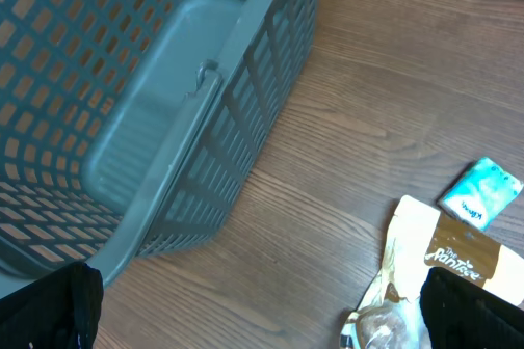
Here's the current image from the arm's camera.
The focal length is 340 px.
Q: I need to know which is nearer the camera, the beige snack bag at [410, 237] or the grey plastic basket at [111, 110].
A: The beige snack bag is the nearer one.
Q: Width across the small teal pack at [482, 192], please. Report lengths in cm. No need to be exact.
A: 8 cm wide.
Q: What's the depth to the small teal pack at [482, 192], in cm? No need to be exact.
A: About 38 cm from the camera.
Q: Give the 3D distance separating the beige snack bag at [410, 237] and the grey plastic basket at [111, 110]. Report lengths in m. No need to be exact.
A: Close to 0.43 m.
